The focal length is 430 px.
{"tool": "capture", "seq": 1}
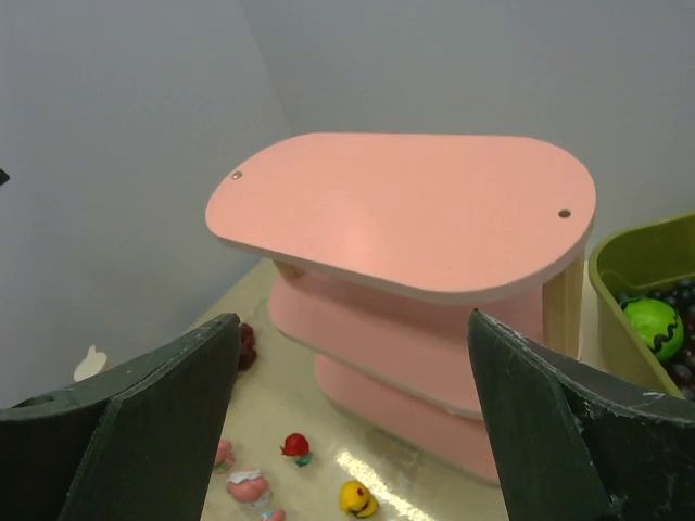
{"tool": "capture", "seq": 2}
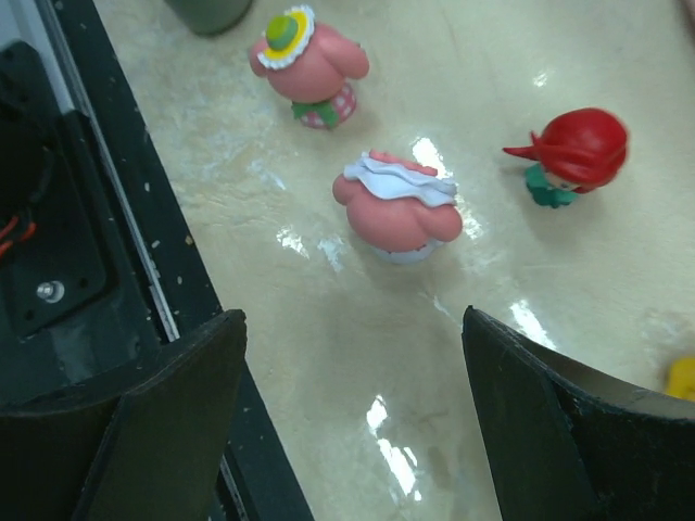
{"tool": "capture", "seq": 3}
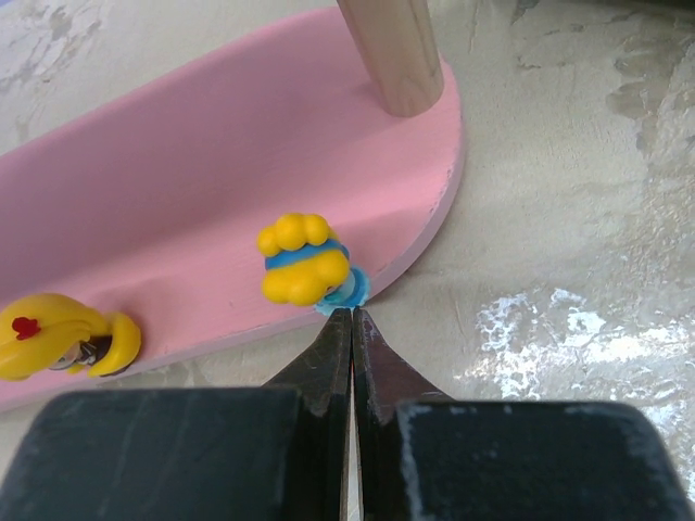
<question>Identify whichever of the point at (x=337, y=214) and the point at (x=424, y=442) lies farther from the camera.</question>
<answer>The point at (x=337, y=214)</answer>
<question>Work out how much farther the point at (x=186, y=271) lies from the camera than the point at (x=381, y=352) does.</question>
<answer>Approximately 10.6 cm</answer>
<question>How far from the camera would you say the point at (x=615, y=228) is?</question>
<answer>Approximately 17.6 cm</answer>
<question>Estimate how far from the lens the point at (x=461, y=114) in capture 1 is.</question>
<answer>Approximately 69.1 cm</answer>
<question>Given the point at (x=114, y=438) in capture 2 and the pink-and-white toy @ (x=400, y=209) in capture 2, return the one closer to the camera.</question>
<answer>The point at (x=114, y=438) in capture 2</answer>
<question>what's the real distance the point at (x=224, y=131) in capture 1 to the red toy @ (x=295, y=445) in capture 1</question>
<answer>Approximately 63.6 cm</answer>
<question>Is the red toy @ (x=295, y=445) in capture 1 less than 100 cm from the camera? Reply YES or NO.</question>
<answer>YES</answer>
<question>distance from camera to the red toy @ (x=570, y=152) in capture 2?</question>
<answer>Approximately 16.2 cm</answer>
